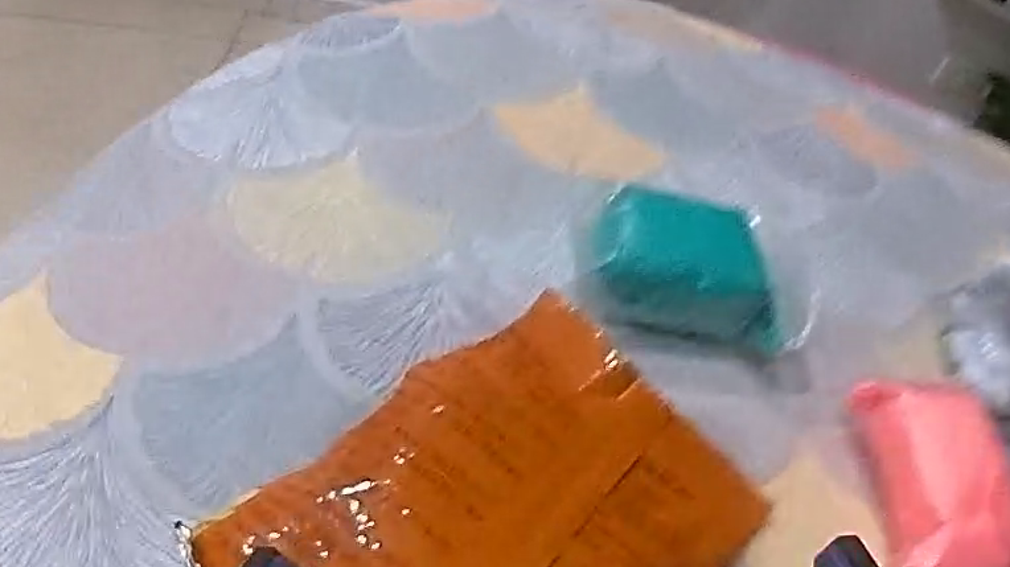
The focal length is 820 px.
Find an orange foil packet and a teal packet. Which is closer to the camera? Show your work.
Orange foil packet: at (505, 547), depth ≈ 14.2 cm
Teal packet: at (666, 262), depth ≈ 19.1 cm
Compare the depths: 14.2 < 19.1
Closer to the camera: orange foil packet
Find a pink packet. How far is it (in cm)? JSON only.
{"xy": [939, 459], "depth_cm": 18.1}
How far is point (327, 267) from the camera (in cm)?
18.9
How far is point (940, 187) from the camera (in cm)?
32.2
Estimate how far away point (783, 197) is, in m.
0.272
